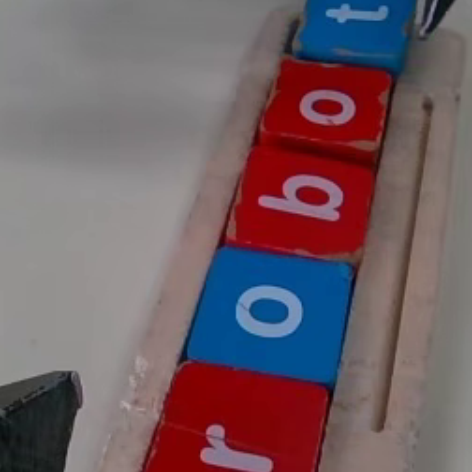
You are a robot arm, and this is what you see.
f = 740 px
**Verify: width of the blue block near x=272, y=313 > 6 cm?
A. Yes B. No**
B. No

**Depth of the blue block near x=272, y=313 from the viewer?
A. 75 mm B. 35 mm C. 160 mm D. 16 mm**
C. 160 mm

